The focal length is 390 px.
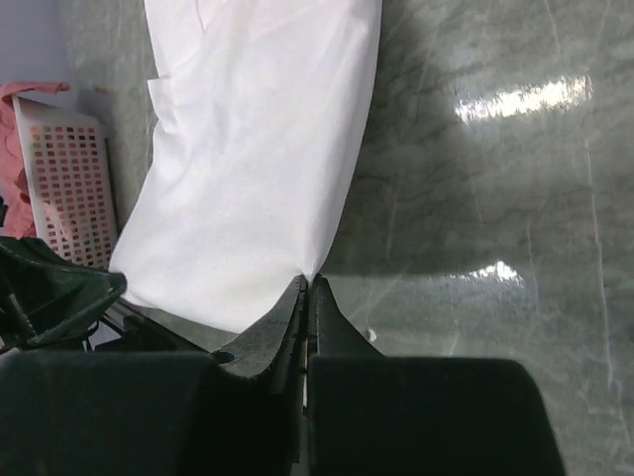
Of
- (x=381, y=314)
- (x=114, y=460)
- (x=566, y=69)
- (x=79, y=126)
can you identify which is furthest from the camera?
(x=79, y=126)

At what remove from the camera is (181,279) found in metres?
0.30

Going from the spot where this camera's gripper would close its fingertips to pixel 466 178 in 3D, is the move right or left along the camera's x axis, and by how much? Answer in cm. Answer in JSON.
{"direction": "right", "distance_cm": 6.5}

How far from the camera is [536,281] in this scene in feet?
0.49

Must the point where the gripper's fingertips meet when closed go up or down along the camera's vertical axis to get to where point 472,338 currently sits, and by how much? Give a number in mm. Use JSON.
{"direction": "down", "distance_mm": 28}

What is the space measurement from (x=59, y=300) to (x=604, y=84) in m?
0.39

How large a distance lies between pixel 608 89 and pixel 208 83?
24.8cm

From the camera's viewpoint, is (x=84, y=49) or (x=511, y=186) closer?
(x=511, y=186)

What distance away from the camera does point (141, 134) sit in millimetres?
436

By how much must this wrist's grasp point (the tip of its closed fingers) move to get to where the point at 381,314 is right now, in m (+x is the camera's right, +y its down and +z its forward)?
(0.036, 0.025, 0.064)

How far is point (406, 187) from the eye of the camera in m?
0.19

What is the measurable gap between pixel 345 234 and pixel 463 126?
8.9 cm

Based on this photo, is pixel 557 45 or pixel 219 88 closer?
pixel 557 45

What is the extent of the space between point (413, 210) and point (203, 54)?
21.0 cm

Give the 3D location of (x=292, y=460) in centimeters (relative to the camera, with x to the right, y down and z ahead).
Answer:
(-0.7, 4.6, 8.0)

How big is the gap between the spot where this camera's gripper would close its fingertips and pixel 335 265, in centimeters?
8.6

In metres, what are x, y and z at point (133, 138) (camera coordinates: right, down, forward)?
(-0.228, -0.116, 0.459)

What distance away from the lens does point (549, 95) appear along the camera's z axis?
0.444 feet

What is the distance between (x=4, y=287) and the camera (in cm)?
31.9

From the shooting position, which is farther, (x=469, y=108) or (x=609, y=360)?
(x=469, y=108)

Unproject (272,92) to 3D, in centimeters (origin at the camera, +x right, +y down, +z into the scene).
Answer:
(-3.1, -8.6, 23.4)

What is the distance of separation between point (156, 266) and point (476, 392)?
328 mm

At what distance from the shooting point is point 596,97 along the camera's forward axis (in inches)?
4.94

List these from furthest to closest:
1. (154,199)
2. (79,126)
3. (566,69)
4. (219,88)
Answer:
(79,126), (154,199), (219,88), (566,69)

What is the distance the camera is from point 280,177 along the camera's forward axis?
228 millimetres

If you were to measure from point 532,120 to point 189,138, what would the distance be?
24.6cm

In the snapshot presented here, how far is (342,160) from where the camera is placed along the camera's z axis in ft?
0.62
